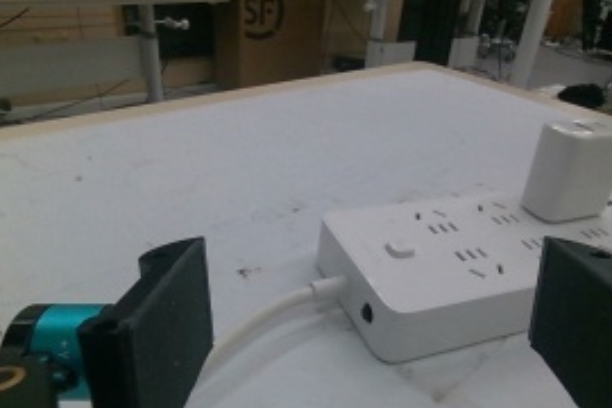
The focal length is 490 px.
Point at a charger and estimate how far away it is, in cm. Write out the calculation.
Pixel: (574, 168)
Edges: (560, 221), (591, 122)
Size in pixels = sqrt((591 - 560)**2 + (221 - 122)**2) = 104 px
Actual size ~ 5.5 cm
Distance = focal length * actual size / size in pixels = 490 * 5.5 / 104 = 25.9 cm
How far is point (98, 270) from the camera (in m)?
0.251
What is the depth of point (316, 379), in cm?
20.6
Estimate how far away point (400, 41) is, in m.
2.291
